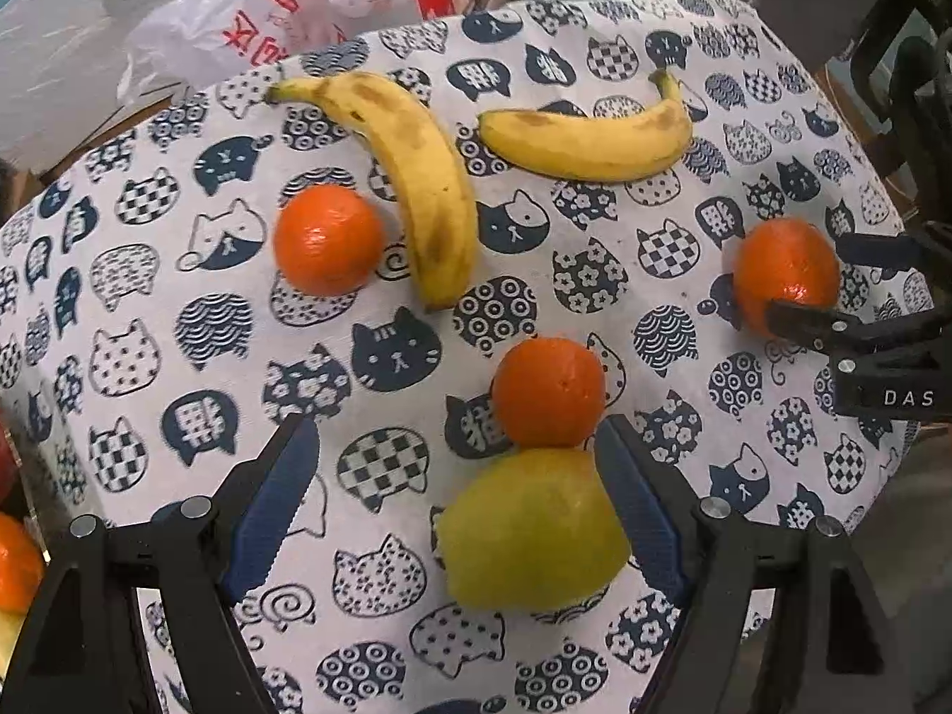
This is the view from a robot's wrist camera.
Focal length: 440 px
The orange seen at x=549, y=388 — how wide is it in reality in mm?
45 mm

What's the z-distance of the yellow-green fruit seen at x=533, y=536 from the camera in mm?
125 mm

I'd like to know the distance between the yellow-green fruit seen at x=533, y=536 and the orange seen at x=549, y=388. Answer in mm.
56 mm

